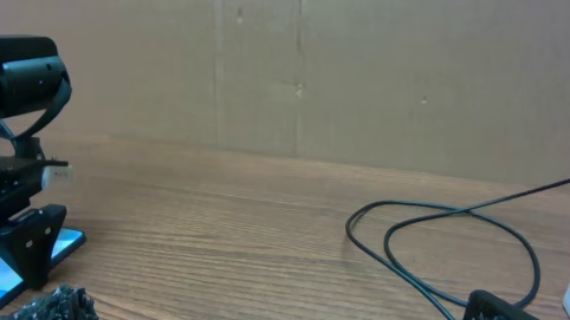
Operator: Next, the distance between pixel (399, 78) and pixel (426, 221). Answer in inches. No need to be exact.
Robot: 9 in
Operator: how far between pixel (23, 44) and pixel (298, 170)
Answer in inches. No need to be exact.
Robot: 16 in
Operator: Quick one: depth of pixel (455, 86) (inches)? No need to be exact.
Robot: 22 in
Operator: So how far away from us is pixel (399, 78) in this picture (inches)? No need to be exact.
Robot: 23 in
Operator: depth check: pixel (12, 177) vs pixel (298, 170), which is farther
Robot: pixel (298, 170)
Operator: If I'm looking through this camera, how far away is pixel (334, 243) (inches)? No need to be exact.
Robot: 17 in
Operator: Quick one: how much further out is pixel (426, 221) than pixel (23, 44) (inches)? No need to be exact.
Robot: 6 in
